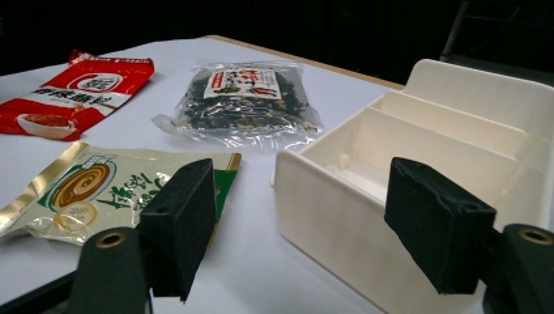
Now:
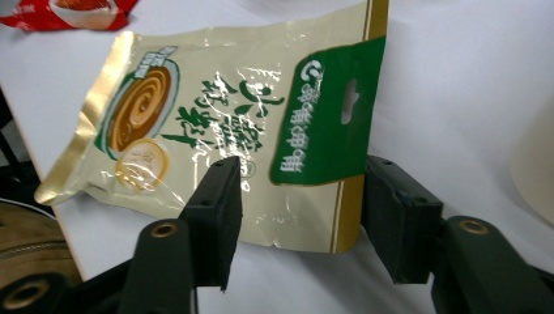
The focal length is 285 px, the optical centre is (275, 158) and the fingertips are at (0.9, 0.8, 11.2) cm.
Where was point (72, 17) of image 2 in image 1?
[33, 128]
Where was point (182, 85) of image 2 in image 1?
[117, 175]
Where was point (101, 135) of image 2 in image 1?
[45, 197]
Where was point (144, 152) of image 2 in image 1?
[81, 208]
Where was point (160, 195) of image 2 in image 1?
[85, 234]
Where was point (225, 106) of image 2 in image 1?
[143, 189]
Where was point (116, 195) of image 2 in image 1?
[46, 236]
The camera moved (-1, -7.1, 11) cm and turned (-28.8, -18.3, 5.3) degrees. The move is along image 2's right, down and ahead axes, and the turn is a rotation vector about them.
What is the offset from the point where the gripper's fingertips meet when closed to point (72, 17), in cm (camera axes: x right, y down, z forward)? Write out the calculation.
Same point in image 1: (33, 128)
Lens distortion: small
Without the rotation = (33, 128) rotated by (28.8, 18.3, -5.3) degrees = (128, 4)
Parallax in x = 128 − 72 = 56 px
Pixels from centre = 128 − 275 = -147 px
Depth = (focal length × move right − pixels from centre × move ahead) / parallax = (285 × (-1) − (-147) × 11) / 56 = (-285 − (-1617)) / 56 = 1332 / 56 = 23.8 cm
Right of the camera ≈ -17.2 cm
Down from the camera ≈ -11.9 cm
From the fingertips = (right, down, depth) − fingertips = (-17.2, -11.9, 23.8) − (0.9, 0.8, 11.2) = (-18.1, -12.7, 12.6) cm
Between the fingers? no
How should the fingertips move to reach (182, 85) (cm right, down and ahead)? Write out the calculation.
Same point in image 1: (117, 175)
Lens distortion: small
Without the rotation = (117, 175) rotated by (28.8, 18.3, -5.3) degrees = (210, 40)
Parallax in y = 40 − 85 = -45 px
Pixels from centre = 40 − 158 = -118 px
Depth = (focal length × move down − pixels from centre × move ahead) / parallax = (285 × (-7.1) − (-118) × 11) / (-45) = (-2023.5 − (-1298)) / (-45) = -725.5 / (-45) = 16.1 cm
Right of the camera = (x − centre x) × depth / focal length = (182 − 275) × 16.1 / 285 = -5.3 cm
Down from the camera = (y − centre y) × depth / focal length = (85 − 158) × 16.1 / 285 = -4.1 cm
From the fingertips = (right, down, depth) − fingertips = (-5.3, -4.1, 16.1) − (0.9, 0.8, 11.2) = (-6.2, -4.9, 4.9) cm
Between the fingers? no
